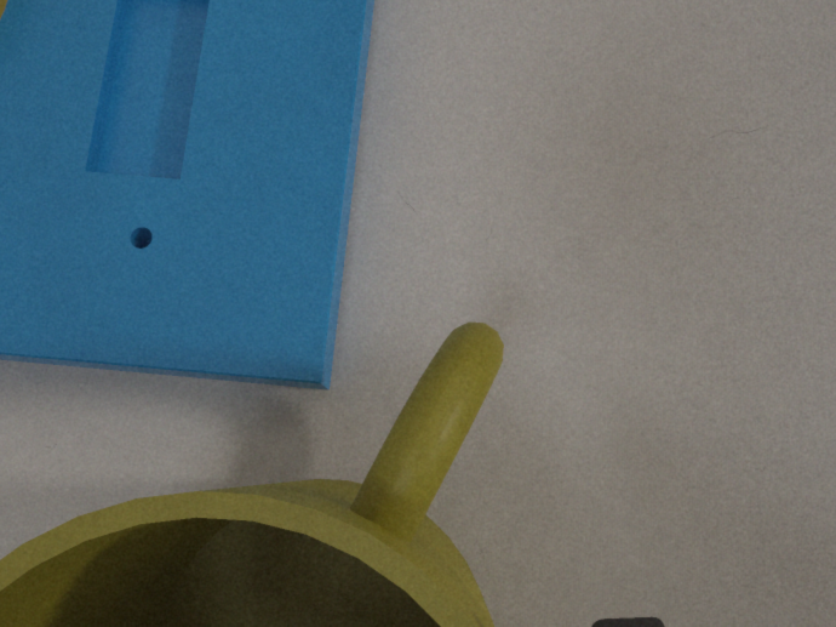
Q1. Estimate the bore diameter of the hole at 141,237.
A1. approximately 0.2 inches

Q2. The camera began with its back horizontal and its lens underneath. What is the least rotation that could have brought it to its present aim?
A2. approximately 11°

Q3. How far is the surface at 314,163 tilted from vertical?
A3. approximately 90°

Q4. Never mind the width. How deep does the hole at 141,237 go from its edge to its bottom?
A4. approximately 0.4 inches

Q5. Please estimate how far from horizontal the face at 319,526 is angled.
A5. approximately 0°

